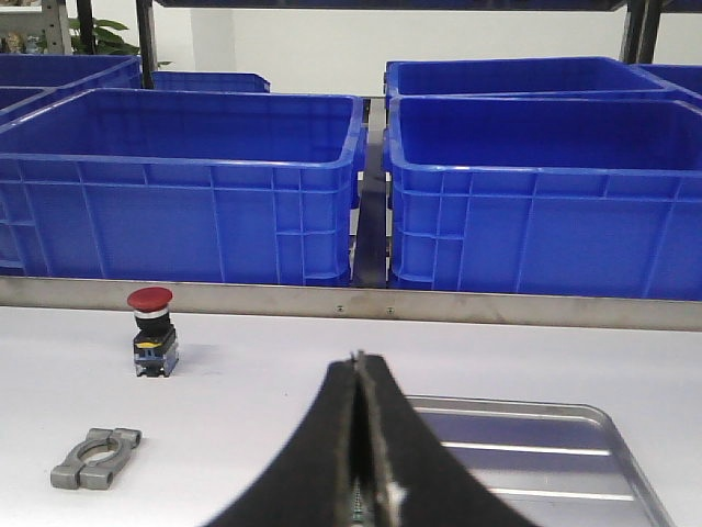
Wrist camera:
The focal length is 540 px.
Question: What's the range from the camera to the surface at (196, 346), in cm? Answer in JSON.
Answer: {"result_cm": 54.9}

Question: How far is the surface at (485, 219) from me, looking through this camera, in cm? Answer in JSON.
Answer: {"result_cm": 55.6}

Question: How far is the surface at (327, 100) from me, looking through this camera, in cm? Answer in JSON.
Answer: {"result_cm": 80.7}

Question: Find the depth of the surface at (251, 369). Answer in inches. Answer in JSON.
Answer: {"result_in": 20.0}

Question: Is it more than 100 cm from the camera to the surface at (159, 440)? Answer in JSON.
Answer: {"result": false}

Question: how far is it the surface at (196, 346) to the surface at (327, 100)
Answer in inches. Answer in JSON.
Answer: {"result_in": 16.9}

